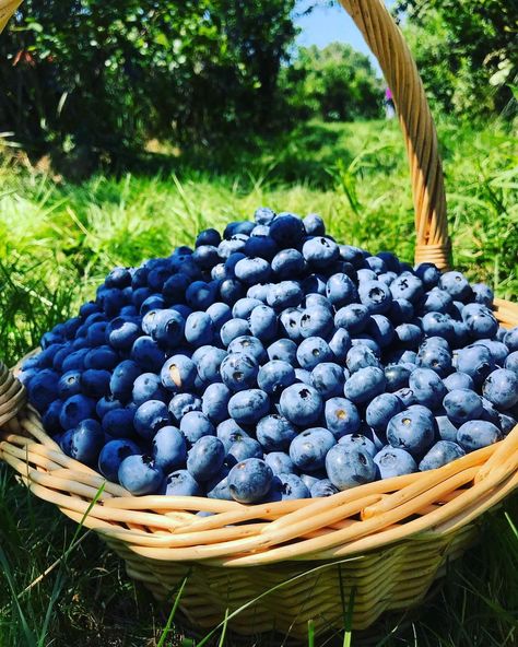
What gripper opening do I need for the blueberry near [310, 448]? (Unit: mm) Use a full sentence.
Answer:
The blueberry near [310, 448] measures 15 millimeters across.
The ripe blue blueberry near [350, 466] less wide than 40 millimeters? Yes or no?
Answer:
yes
